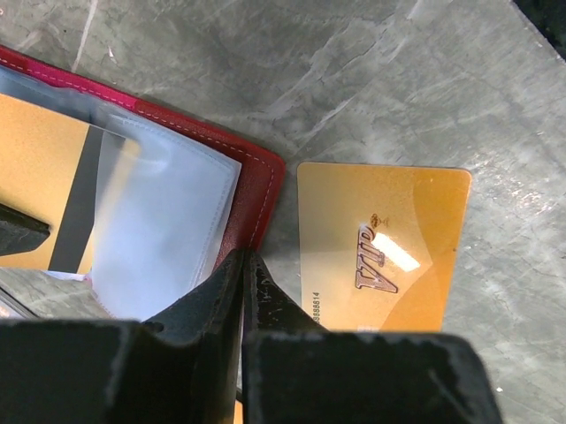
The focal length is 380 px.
Question: Is the gold card marked VIP at (x=382, y=247) less than 23 cm out from the lens? (Y/N)
Answer: Y

Question: Looking at this photo, what's the depth of pixel (x=333, y=292)? Answer in cm.
Answer: about 15.3 cm

Question: Pick the nearer of pixel (x=198, y=26) and pixel (x=111, y=176).
Answer: pixel (x=198, y=26)

Question: What's the z-distance of the card holder at (x=263, y=190) from the camera? Answer in cm.
Answer: about 13.6 cm

Question: In this picture, how far from the camera is pixel (x=97, y=112)? Answer in cm.
Answer: about 13.6 cm

Question: How far is the gold card marked VIP at (x=382, y=247) away from the card holder at (x=263, y=190)? Answer in cm.
Answer: about 4.7 cm

Question: Given 20 cm, is pixel (x=256, y=191) nearer the camera than that? (Y/N)
Answer: Y

Question: What's the z-distance of pixel (x=442, y=276) from the camera? Answer in cm.
Answer: about 13.7 cm

